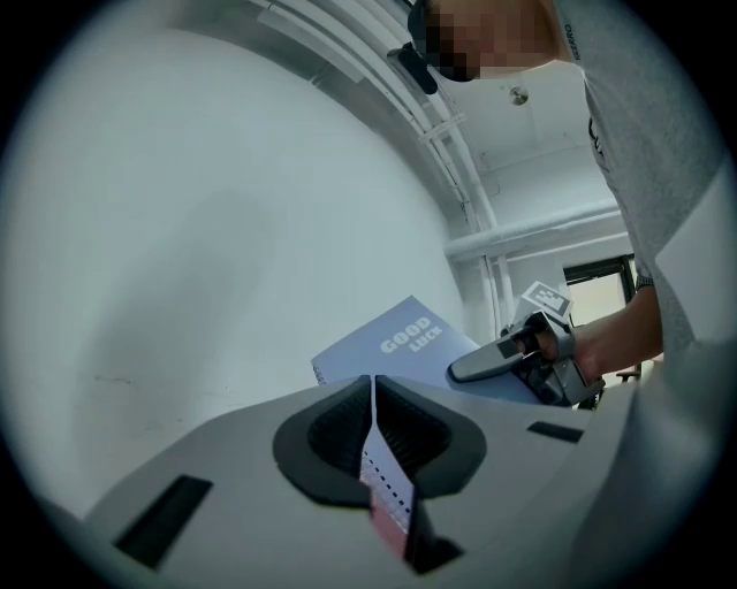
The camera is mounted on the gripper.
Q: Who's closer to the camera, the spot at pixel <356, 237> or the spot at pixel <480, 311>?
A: the spot at pixel <356, 237>
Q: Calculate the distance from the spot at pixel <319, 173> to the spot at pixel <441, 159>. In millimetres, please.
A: about 1198 mm
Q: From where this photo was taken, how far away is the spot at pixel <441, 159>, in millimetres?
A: about 1195 mm
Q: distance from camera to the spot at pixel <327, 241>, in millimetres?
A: about 554 mm
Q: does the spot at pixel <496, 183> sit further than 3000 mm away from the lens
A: no
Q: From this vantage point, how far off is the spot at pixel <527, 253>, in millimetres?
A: about 1329 mm
